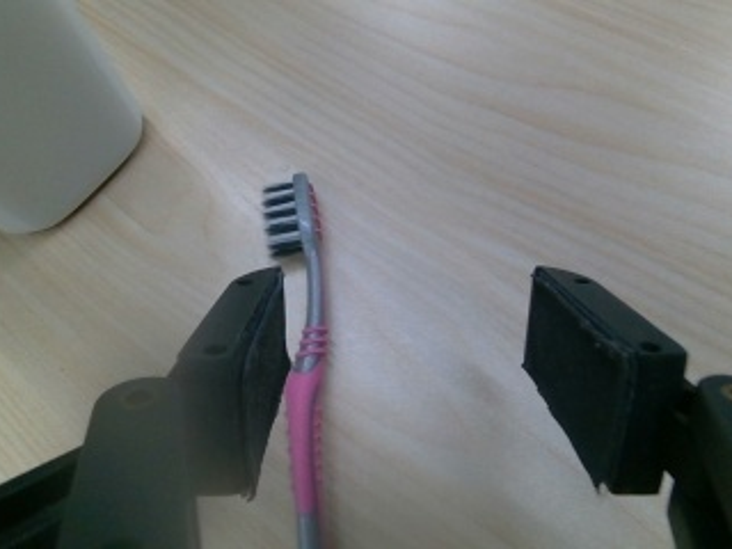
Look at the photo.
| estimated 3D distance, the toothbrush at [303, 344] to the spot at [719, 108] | 17.3 cm |
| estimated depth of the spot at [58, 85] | 15.4 cm |
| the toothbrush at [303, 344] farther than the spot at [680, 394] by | 8.3 cm |
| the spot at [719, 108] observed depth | 18.2 cm |
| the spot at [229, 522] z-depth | 14.2 cm |
